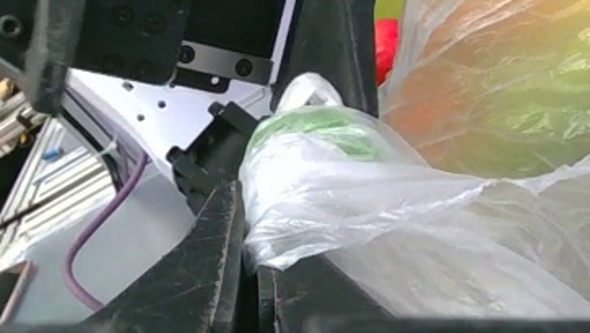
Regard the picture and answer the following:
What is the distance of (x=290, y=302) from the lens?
0.281 feet

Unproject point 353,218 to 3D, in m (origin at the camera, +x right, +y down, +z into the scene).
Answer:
(0.009, 0.008, 0.112)

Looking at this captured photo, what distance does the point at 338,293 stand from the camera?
89 mm

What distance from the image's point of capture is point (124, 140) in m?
0.876

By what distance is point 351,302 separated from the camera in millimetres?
86

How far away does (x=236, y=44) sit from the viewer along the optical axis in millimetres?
231

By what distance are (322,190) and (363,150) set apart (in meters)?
0.017

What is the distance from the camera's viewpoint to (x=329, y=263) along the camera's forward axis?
0.333 feet

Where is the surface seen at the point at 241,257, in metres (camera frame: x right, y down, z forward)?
(-0.008, 0.014, 0.107)

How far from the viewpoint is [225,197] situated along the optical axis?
137 mm

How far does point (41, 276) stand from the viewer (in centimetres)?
84.8

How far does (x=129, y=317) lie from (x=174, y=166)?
41.8cm

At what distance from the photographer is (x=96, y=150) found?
87.9 cm

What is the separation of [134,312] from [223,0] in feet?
0.527

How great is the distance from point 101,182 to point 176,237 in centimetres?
25.2

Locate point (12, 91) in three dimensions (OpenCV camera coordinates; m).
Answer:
(-0.611, -0.161, 1.482)
